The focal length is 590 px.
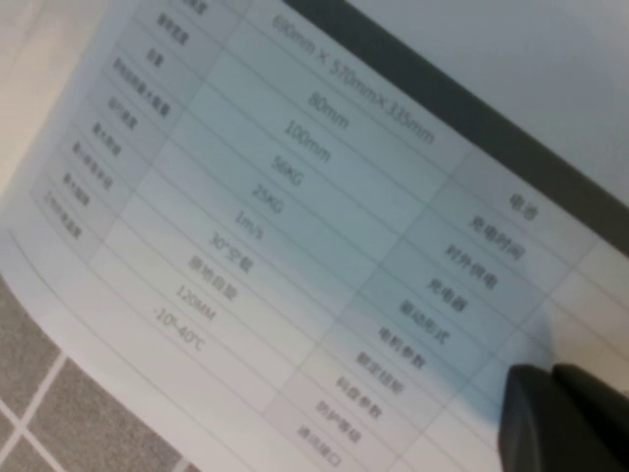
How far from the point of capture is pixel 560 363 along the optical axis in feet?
0.397

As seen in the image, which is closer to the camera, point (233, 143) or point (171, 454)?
point (233, 143)

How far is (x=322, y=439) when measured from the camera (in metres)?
0.140

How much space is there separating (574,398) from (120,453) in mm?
125

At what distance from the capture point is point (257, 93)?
0.136 meters

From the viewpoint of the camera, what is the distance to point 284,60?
0.133m

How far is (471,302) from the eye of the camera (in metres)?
0.125

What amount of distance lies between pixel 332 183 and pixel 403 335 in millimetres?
37

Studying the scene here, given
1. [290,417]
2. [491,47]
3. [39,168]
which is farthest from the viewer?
[39,168]

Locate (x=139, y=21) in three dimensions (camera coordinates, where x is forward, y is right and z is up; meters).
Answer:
(0.146, -0.042, 0.055)

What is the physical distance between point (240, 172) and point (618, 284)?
83 mm

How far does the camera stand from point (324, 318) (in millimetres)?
136

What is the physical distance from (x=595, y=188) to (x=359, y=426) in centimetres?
7.1

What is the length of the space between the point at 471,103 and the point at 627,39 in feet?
0.100

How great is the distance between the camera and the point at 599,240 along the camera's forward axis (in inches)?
4.64

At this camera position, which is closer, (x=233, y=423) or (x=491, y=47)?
(x=491, y=47)

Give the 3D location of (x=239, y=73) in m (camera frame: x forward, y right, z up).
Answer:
(0.137, -0.017, 0.040)

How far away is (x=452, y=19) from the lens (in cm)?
12.4

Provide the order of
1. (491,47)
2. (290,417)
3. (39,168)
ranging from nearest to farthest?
(491,47) < (290,417) < (39,168)

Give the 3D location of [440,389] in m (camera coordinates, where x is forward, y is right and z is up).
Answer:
(0.129, 0.028, -0.030)

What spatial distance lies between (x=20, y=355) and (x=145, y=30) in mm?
105

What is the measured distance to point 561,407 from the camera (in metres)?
0.097
